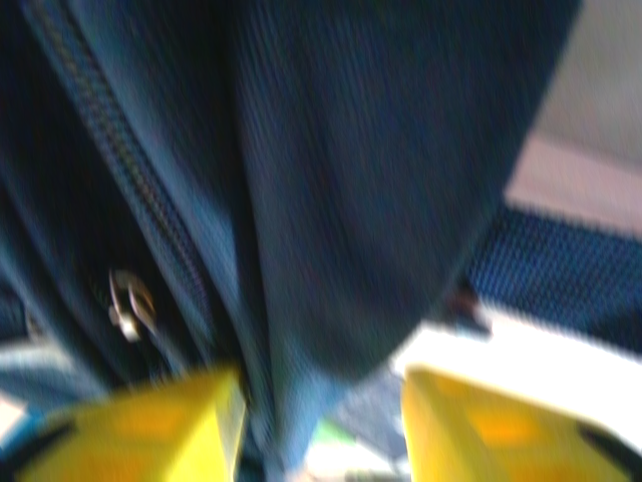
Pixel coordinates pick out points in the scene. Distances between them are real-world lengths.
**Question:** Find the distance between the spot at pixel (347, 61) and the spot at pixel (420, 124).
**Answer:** About 1.5 cm

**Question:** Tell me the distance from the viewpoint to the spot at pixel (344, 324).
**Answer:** About 8.1 cm

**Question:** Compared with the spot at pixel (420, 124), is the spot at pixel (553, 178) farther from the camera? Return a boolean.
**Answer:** True

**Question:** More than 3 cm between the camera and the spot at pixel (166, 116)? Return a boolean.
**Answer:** True

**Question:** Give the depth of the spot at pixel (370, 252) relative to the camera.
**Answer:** About 7.5 cm

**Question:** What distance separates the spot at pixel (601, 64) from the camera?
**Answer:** About 6.7 cm

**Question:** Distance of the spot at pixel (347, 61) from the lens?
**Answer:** About 6.0 cm

